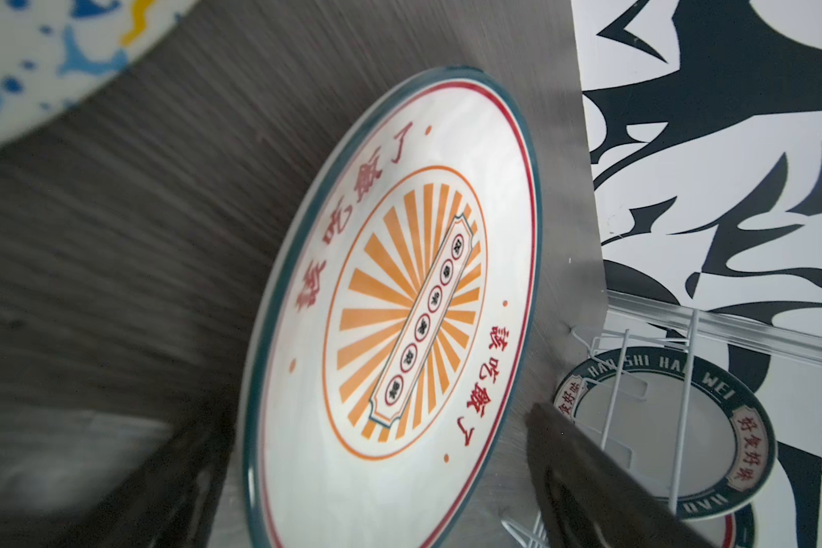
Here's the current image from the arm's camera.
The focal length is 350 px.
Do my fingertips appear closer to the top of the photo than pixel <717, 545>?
Yes.

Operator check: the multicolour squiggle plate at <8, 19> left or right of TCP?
Pretty sure it's left.

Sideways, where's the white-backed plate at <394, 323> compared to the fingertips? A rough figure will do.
For the white-backed plate at <394, 323>: 0.01 meters to the right.

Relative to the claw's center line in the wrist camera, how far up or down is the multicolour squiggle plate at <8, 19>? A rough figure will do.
0.09 meters up.

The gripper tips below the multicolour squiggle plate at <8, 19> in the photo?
Yes.

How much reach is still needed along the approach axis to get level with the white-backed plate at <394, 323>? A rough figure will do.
Approximately 0.05 meters.

